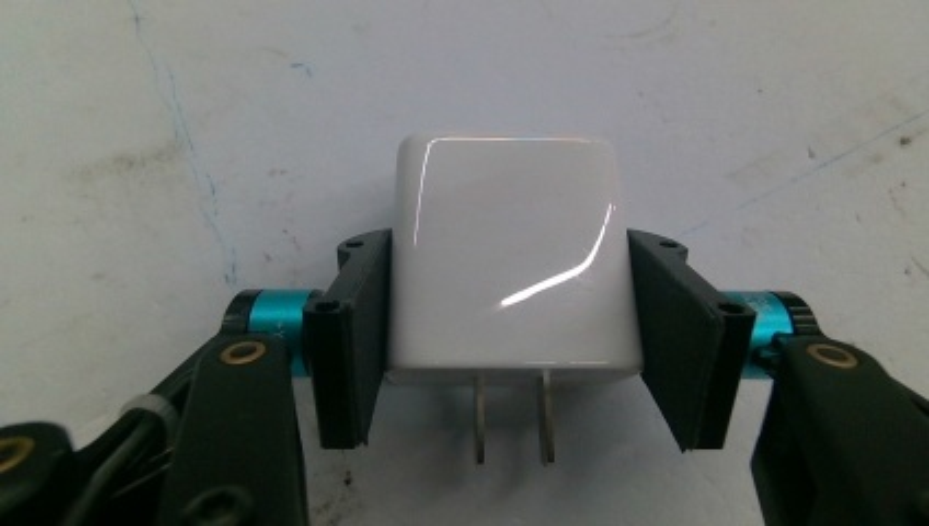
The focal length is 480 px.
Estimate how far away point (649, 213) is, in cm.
12.5
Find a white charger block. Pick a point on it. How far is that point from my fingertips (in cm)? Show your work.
Where the fingertips would meet: at (505, 294), depth ≈ 11.4 cm
White charger block: at (513, 296), depth ≈ 7.9 cm
Ahead = object depth − fingertip depth = 7.9 − 11.4 = -3.5 cm
Right of the fingertips ≈ -0.1 cm
Down from the fingertips ≈ -0.2 cm
Total distance = √(ahead² + right² + down²) = √((-3.5)² + (-0.1)² + (-0.2)²) = 3.5 cm
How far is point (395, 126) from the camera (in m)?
0.131
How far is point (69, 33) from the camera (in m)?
0.137
